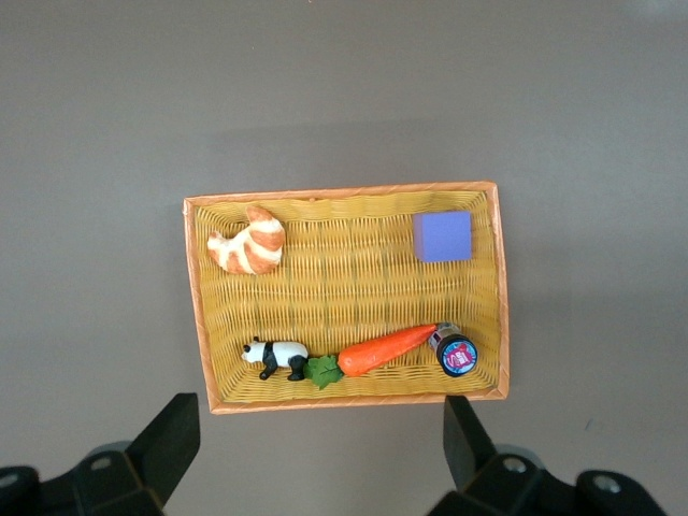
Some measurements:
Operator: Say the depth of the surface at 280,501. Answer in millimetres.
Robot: The depth is 626 millimetres.
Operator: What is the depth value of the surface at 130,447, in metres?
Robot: Around 0.115 metres.
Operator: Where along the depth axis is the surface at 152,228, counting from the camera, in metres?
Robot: Estimated at 0.587 metres.
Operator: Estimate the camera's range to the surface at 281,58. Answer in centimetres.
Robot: The surface at 281,58 sits about 56.5 centimetres away.
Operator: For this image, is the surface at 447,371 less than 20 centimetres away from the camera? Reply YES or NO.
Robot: NO
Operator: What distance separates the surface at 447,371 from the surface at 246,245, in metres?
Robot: Best guess: 0.300 metres.
